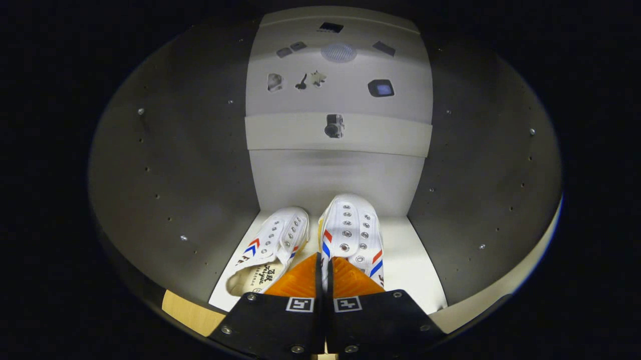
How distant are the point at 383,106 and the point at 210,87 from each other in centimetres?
27.1

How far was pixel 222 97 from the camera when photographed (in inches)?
6.79

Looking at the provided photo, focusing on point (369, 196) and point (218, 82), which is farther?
point (369, 196)

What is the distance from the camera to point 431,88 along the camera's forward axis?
0.202 m

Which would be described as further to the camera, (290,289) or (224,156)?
(224,156)

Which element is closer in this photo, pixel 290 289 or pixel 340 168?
pixel 290 289

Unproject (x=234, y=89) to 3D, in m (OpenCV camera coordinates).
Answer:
(-0.149, -0.184, 0.192)

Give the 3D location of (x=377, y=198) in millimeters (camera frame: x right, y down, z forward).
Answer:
(108, 28, 323)

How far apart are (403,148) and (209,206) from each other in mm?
332

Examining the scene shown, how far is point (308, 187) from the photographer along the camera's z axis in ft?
1.043

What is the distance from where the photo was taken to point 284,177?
12.12 inches

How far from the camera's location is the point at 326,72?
21.1 centimetres

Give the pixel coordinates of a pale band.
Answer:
(385, 136)

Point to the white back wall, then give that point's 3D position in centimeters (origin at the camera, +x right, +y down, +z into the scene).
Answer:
(335,174), at (2.0, -2.5, 30.0)

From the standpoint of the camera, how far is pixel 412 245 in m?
0.263

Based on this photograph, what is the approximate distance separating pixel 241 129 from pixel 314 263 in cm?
26.5

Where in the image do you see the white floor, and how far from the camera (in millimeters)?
[413, 260], 231 millimeters

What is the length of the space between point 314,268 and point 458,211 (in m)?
0.212

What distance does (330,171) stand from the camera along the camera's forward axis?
0.977ft

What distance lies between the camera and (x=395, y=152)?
10.69 inches
